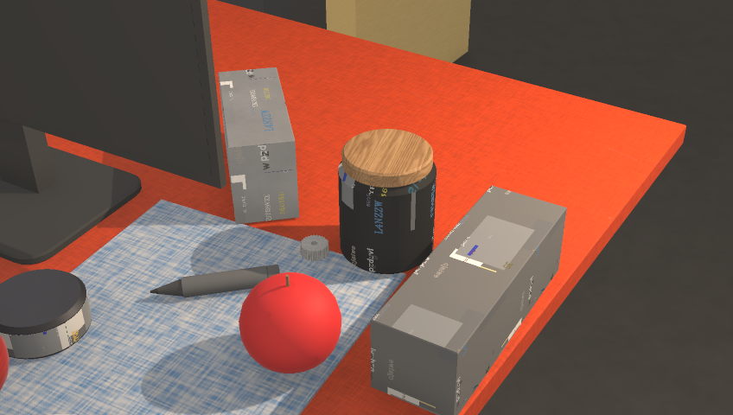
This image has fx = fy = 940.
Kindly provide the distance between the box at 466,301 and the can at 42,313. Roughly is fine. Roughly 35 centimetres.
Kindly provide the distance between the gear at 314,247 and the surface at 60,63. Roughly is fine. Roughly 28 centimetres.
Kindly provide the distance between the jar at 386,201 and the surface at 615,30. Roughly is fine. Roughly 233 centimetres.
Kindly provide the distance between the surface at 133,70 and the surface at 417,42. Roughly is fine. Roughly 180 centimetres.
Kindly provide the distance between the surface at 488,407 and the surface at 301,35. Roughly is fine. Roughly 72 centimetres.
Along the viewing direction, how far away is the can at 42,313? Roughly is fine. Roughly 77 centimetres.
Which one is more in the foreground, the surface at 417,42 or the jar at 386,201? The jar at 386,201.
For this photo, is the gear at 314,247 or the box at 466,301 closer to the camera? The box.
